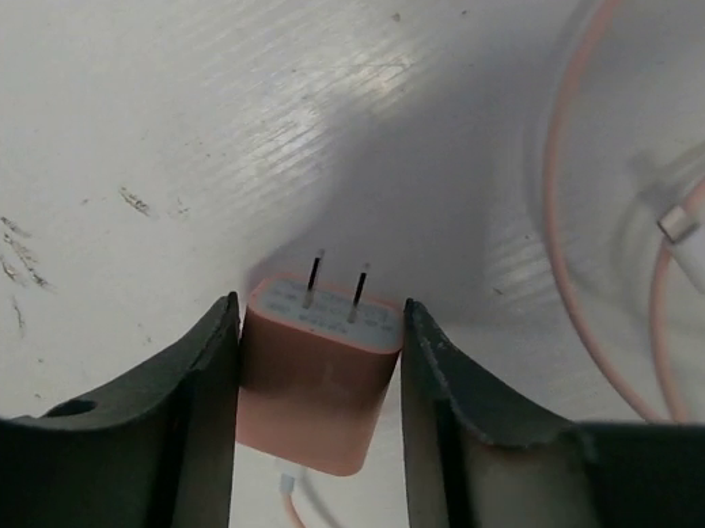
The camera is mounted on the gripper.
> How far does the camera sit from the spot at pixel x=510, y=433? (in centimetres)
6.1 cm
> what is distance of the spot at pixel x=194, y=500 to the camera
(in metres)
0.089 m
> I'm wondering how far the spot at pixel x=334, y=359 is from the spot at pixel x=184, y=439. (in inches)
2.0 in
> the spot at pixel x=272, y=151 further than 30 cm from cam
no
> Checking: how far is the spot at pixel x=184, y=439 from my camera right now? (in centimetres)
8.2 cm
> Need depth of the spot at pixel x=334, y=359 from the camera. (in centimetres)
12.9 cm
